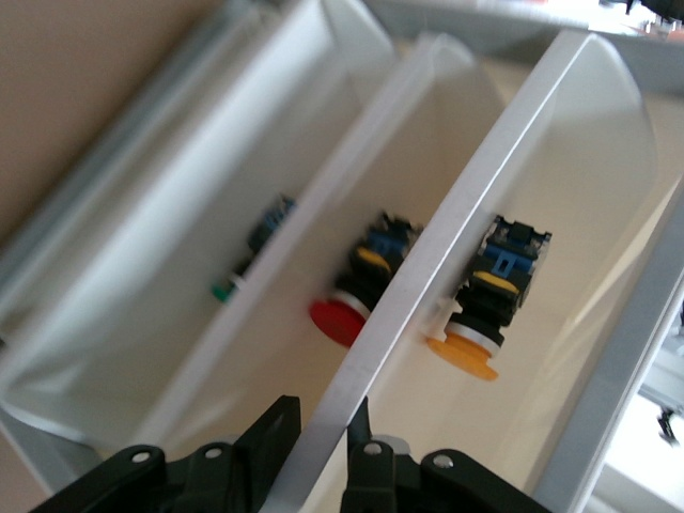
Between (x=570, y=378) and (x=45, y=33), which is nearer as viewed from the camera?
(x=570, y=378)

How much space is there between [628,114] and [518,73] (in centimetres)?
5.1

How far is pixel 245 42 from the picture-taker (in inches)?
10.19

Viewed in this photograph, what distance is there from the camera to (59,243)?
9.09 inches

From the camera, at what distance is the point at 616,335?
138mm

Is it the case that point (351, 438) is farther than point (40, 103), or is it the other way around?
point (40, 103)

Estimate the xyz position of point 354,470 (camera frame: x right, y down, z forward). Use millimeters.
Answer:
(2, 52, 103)

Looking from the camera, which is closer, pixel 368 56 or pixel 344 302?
pixel 344 302

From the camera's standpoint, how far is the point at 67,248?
0.229 meters

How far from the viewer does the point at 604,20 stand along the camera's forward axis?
0.169 meters

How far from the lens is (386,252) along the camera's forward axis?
0.203 m

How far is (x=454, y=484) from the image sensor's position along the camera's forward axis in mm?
99

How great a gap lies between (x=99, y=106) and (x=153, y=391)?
17.0 cm

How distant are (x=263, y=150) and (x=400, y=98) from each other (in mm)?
83

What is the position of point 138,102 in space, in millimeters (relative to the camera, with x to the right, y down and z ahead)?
(-128, -99, 254)

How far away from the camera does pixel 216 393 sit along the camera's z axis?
7.10 inches

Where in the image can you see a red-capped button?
(336, 321)

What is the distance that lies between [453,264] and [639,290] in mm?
63
